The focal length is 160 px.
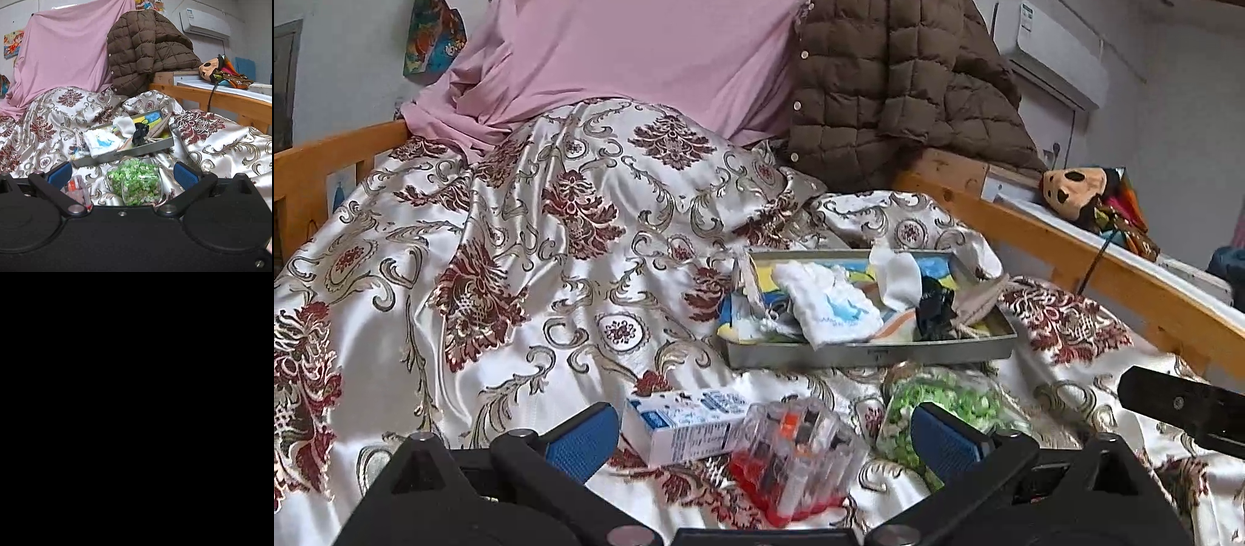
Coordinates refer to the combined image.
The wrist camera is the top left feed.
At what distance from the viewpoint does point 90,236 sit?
1.72 inches

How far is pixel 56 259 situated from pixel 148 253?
0.028 meters

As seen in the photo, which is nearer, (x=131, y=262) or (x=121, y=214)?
(x=131, y=262)

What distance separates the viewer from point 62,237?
0.133ft

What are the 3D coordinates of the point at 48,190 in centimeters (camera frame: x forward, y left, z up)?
(6.8, 4.5, -2.8)

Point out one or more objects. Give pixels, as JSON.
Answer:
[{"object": "green-filled bag", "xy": [135, 181]}]

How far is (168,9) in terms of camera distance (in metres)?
1.746

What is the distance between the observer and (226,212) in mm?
52

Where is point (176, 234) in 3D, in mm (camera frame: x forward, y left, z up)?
(46, -15, -35)

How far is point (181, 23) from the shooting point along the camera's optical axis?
1899mm

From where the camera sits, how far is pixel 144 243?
0.042 metres

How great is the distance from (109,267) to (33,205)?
4.2 cm

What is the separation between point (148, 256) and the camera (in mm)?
37

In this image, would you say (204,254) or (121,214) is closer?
(204,254)

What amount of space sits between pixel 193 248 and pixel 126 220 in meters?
0.028

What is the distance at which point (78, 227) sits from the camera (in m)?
0.047
